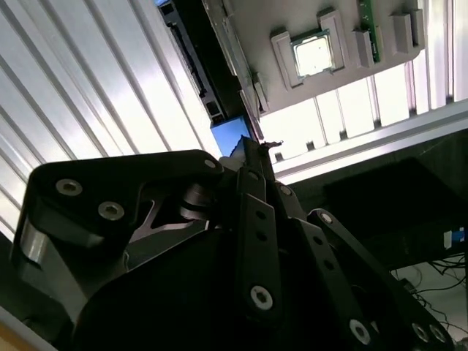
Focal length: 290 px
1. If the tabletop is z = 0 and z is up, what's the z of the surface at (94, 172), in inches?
~9.7 inches.
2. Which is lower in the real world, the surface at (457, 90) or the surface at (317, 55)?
The surface at (457, 90).
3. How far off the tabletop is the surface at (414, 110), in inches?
~0.0 inches.
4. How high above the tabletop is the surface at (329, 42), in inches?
~0.7 inches.
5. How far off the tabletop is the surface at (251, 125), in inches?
~6.1 inches.
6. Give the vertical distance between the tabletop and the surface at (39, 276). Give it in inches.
~10.4 inches.
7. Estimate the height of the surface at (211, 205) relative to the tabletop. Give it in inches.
~9.0 inches.
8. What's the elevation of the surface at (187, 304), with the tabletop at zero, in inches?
~10.9 inches.
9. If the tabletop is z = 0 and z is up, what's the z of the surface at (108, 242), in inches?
~10.5 inches.
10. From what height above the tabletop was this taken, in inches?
~12.5 inches.
